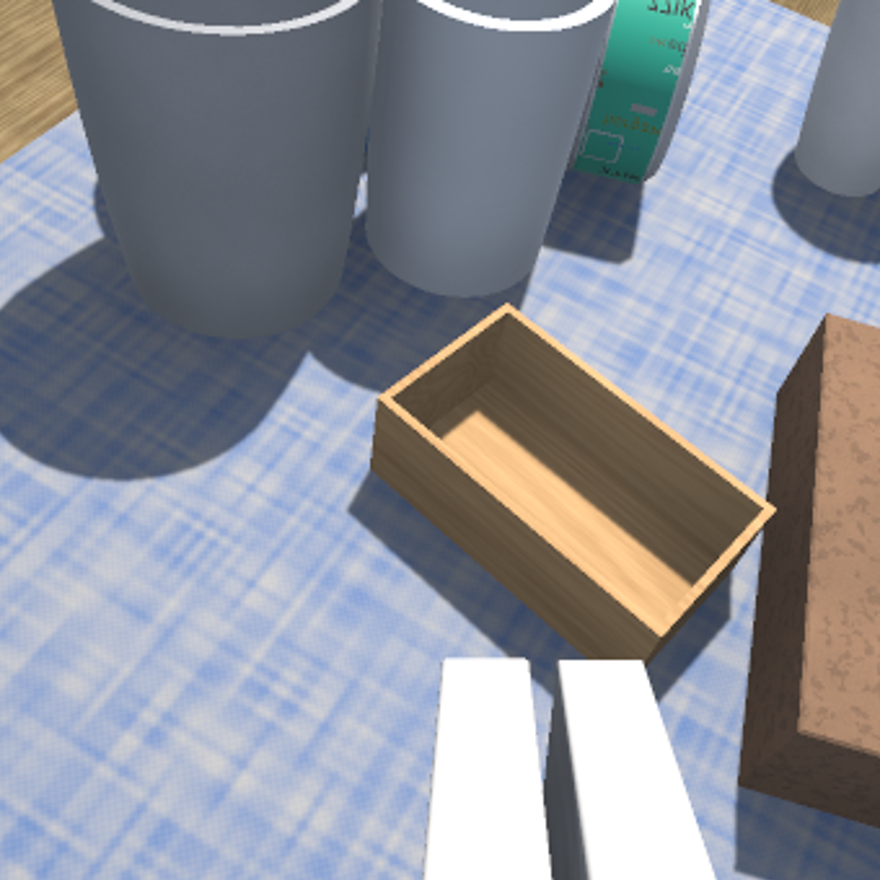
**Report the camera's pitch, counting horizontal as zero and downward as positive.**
54°

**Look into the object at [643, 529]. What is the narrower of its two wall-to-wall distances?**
4.9 cm

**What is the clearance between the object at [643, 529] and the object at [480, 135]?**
3.4 cm

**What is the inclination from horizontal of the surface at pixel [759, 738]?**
90°

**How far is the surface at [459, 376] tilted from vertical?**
0°

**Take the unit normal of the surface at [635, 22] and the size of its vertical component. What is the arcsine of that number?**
46°

